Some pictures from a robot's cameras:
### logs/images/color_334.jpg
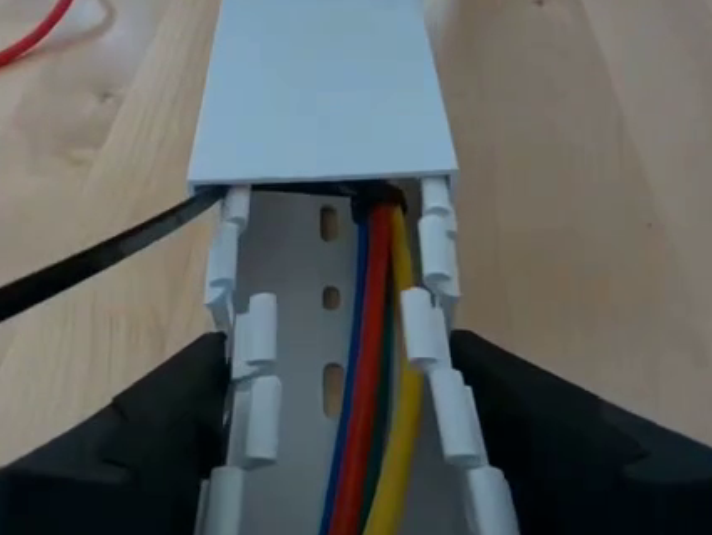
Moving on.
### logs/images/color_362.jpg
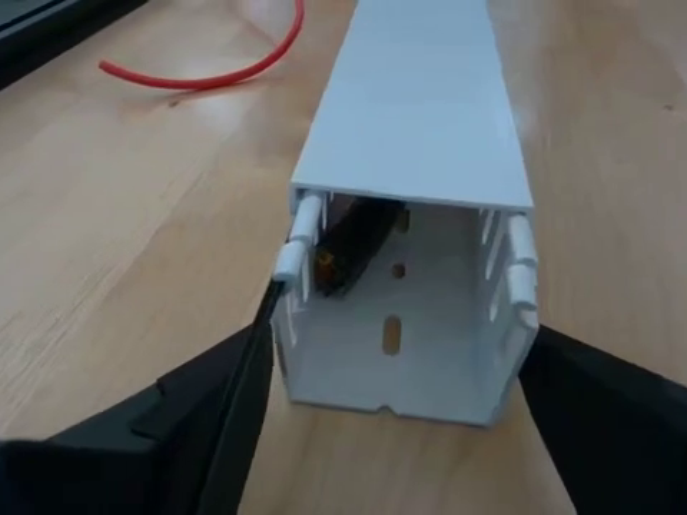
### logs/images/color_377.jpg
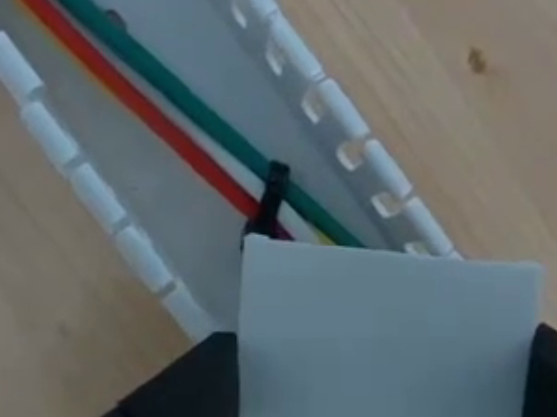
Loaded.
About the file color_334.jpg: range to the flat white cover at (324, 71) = 4.9 inches
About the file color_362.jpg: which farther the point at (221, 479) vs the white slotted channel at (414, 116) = the white slotted channel at (414, 116)
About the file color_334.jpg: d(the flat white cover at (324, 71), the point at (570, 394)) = 3.4 inches
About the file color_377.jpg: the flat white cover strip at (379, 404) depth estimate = 3.8 inches
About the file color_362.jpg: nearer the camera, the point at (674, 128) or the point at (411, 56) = the point at (411, 56)
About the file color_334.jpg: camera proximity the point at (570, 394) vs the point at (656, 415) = the point at (570, 394)
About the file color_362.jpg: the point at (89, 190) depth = 7.0 inches
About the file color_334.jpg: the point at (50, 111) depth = 7.6 inches
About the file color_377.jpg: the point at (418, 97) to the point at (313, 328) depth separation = 2.7 inches
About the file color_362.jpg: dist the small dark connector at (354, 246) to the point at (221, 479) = 2.9 inches
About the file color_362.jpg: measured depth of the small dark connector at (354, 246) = 5.2 inches
